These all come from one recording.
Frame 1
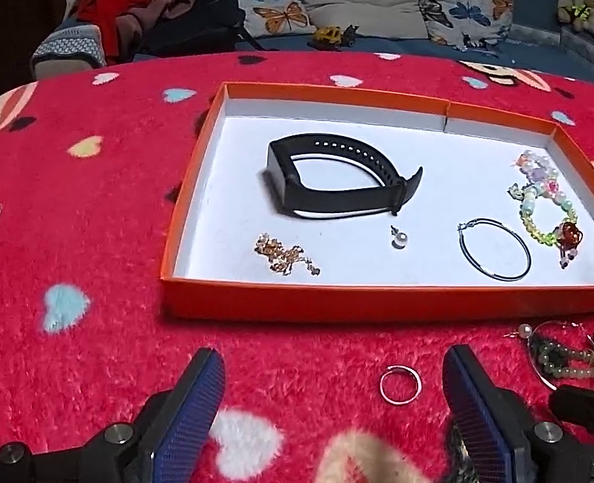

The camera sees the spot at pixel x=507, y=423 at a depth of 2.9 inches.
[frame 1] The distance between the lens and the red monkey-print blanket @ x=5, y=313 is 7.1 inches.
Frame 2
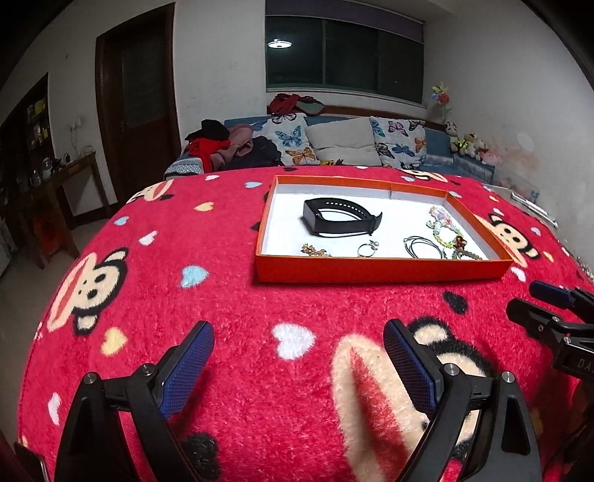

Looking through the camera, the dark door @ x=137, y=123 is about 60.6 inches away.
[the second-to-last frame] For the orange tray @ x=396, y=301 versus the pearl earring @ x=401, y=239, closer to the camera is the orange tray.
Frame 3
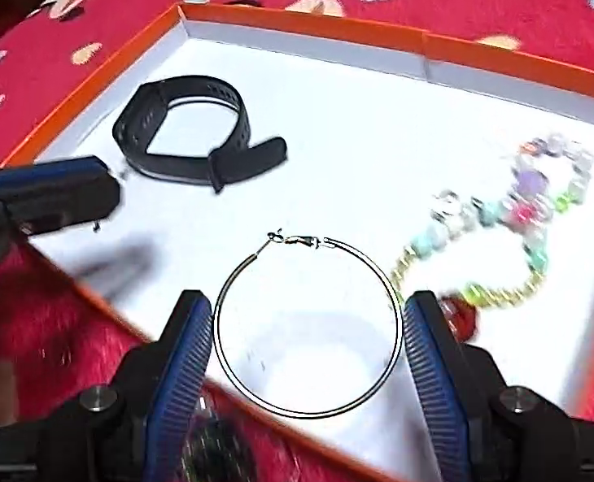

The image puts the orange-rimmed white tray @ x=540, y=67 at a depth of 8.1 inches.
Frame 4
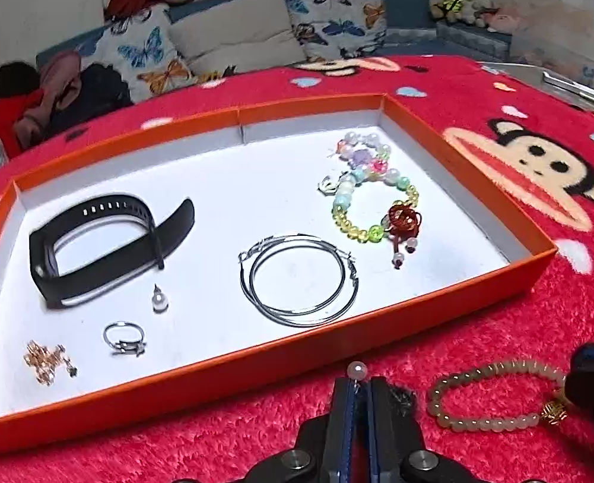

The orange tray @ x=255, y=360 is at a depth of 4.4 inches.
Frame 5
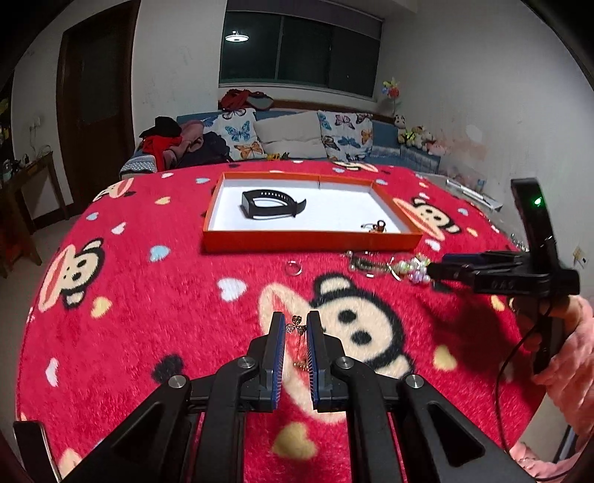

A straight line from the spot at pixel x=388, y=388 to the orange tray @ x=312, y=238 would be 8.7 inches long.
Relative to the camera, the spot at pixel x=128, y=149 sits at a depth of 57.3 inches.
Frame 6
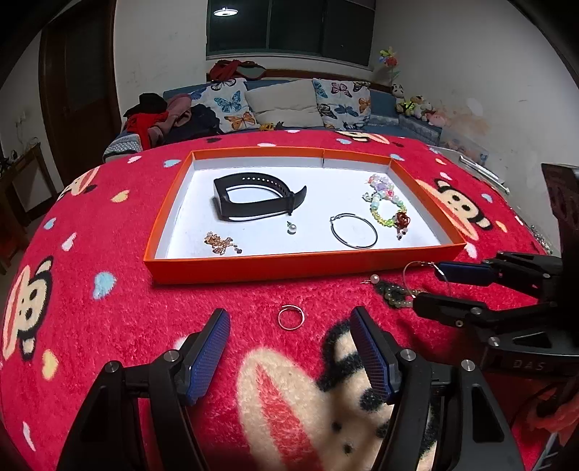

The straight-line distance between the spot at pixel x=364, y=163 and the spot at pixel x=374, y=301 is 9.1 inches.
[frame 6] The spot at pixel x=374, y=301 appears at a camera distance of 6.5 inches.
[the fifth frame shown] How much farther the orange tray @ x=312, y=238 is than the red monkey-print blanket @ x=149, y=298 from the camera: 2.8 inches.
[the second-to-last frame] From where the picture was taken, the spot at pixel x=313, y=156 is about 69.2 inches away.
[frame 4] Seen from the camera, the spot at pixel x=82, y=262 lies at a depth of 7.3 inches.
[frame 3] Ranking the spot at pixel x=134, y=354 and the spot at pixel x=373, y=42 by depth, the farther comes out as the spot at pixel x=373, y=42.
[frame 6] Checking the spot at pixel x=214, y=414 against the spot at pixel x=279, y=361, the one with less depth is the spot at pixel x=214, y=414.
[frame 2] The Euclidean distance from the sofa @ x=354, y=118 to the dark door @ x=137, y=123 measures 81.4 inches.
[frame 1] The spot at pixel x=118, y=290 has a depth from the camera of 7.8 inches.
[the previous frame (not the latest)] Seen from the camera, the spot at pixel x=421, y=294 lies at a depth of 9.7 inches.
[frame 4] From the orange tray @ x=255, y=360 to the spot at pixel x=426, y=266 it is 4.0 inches.
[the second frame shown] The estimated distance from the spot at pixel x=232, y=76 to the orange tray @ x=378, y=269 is 80.1 inches.
